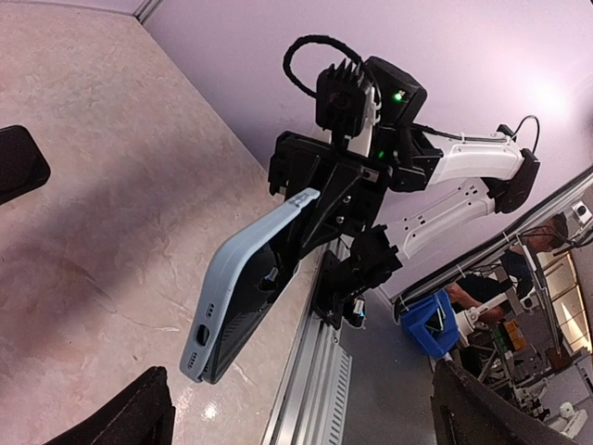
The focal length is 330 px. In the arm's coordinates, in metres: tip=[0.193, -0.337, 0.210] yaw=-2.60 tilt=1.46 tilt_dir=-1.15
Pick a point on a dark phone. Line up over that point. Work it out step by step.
Dark phone: at (25, 171)
Spot straight below the gripper: (98, 444)
Offset right in the image ≈ -0.176 m
Offset up in the image ≈ 0.171 m
Image right, in the arm's axes = (cos(yaw), sin(yaw)) = (cos(-2.60), sin(-2.60)) = (-0.857, -0.516)
Image up, in the arm's axes = (-sin(yaw), cos(yaw)) = (0.516, -0.857)
Move = offset right × image right + offset up × image up = -0.176 × (-0.857, -0.516) + 0.171 × (0.516, -0.857) = (0.239, -0.056) m
Goal = tip + move = (0.193, -0.337) + (0.239, -0.056) = (0.432, -0.393) m
Length of the move = √(0.239² + (-0.056)²) = 0.245 m
Already lined up (within 0.02 m)? 0.245 ≥ 0.02, so no
